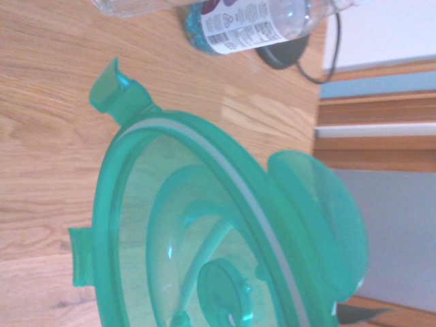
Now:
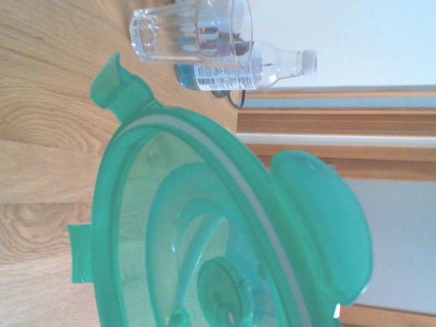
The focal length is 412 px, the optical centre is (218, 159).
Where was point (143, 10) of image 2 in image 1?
out of view
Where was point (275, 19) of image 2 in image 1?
out of view
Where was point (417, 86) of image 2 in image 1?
out of view
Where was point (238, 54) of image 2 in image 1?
out of view
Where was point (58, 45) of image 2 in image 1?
out of view
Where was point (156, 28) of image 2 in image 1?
out of view
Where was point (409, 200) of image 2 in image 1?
out of view
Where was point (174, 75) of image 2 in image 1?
[182, 35]
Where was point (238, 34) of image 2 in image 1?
out of view
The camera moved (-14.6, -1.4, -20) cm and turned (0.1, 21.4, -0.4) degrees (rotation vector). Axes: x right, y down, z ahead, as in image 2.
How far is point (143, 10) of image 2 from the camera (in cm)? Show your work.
In image 1: out of view, so can't triangulate
Depth ≈ 50.9 cm
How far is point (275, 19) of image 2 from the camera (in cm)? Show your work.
In image 1: out of view, so can't triangulate
Depth ≈ 86.1 cm
